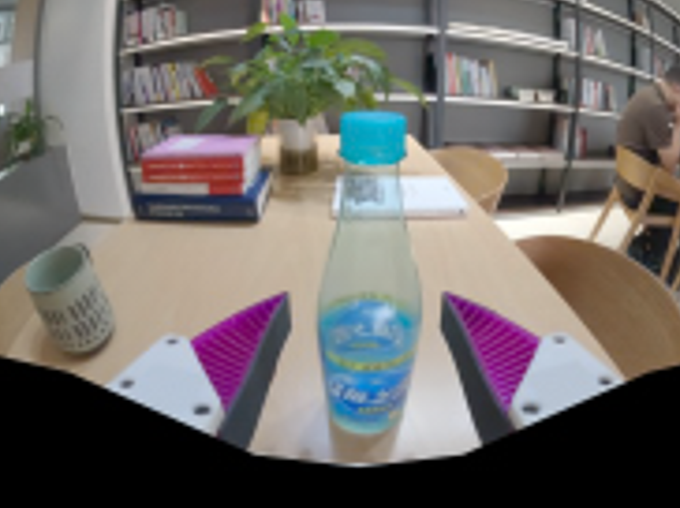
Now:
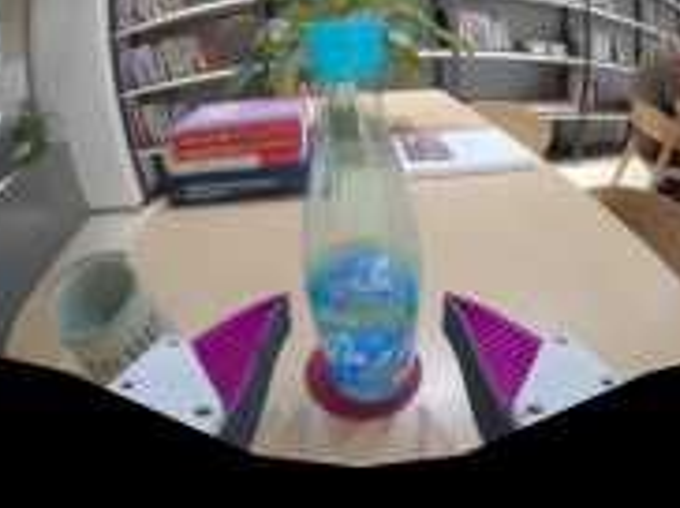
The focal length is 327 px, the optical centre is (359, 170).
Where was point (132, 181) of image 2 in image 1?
[123, 194]
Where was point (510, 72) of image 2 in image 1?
[495, 119]
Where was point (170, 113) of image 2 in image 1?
[164, 135]
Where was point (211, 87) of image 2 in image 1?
[205, 114]
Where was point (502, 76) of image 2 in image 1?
[488, 123]
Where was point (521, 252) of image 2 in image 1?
hidden
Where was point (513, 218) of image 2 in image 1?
[420, 260]
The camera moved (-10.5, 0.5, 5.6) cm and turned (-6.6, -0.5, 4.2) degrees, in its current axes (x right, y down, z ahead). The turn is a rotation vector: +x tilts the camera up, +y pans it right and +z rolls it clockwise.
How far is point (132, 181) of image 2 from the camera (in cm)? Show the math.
Same point in image 1: (123, 194)
Lens distortion: too large to triangulate
Depth ≈ 189.6 cm
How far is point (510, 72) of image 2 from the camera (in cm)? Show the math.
Same point in image 1: (495, 119)
Lens distortion: too large to triangulate
Depth ≈ 218.4 cm
